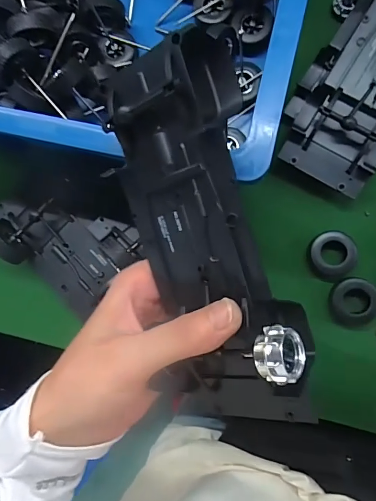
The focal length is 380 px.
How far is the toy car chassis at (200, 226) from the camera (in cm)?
19.3
